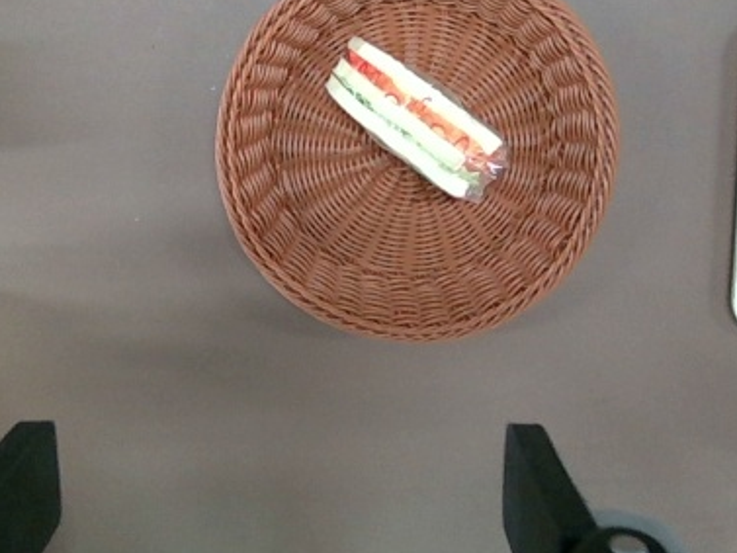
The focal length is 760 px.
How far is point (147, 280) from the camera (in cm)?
63.6
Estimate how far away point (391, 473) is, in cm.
66.5
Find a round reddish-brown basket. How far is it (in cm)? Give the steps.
Pixel: (302, 241)
Edges: (274, 286), (560, 0)
Size in the image = sqrt((560 - 274)^2 + (286 - 0)^2) = 404 px
Actual size ≈ 29.4 cm
Depth = focal length * actual size / size in the image = 760 * 29.4 / 404 = 55.3 cm
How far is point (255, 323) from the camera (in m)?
0.64
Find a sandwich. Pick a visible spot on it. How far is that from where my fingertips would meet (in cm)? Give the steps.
Where the fingertips would meet: pixel (287, 434), depth ≈ 16.3 cm
Sandwich: pixel (419, 118), depth ≈ 50.8 cm
Ahead = object depth - fingertip depth = 50.8 - 16.3 = 34.5 cm
Right of the fingertips ≈ 6.3 cm
Down from the fingertips ≈ -10.2 cm
Straight-line distance = sqrt(ahead^2 + right^2 + down^2) = sqrt(34.5^2 + 6.3^2 + (-10.2)^2) = 36.5 cm
